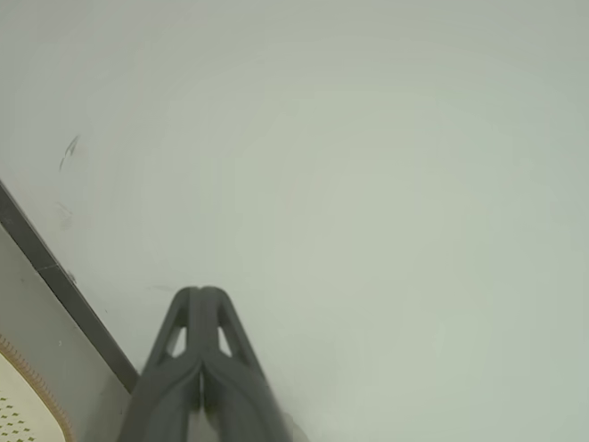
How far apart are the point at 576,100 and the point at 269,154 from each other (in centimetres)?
35.3

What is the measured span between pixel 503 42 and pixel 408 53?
98 millimetres

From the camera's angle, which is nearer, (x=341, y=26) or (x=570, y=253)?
(x=341, y=26)

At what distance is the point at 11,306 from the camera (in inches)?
23.21

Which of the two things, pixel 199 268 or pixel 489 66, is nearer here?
pixel 489 66

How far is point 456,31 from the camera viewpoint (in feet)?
1.698

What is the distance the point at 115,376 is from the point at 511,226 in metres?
0.711

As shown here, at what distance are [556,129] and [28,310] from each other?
29.93 inches

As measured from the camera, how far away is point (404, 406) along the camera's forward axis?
843 mm

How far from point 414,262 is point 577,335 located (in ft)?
0.962

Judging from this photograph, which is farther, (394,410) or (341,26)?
(394,410)

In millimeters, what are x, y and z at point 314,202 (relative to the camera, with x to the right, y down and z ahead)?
(27, -24, 622)

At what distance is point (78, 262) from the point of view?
26.10 inches

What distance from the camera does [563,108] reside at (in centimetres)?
56.4

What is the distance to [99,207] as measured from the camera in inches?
24.09

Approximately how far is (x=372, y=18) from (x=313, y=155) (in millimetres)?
168

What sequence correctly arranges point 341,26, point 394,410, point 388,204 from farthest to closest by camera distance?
point 394,410, point 388,204, point 341,26

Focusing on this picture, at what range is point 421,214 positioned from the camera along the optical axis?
63.5 cm

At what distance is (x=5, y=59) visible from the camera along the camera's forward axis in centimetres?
49.6

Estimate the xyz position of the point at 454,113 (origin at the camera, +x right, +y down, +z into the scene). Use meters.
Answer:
(0.185, -0.126, 0.564)

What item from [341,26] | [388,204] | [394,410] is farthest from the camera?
[394,410]

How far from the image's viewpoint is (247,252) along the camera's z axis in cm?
66.1

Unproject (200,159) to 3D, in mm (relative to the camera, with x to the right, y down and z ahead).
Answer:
(-124, -83, 581)
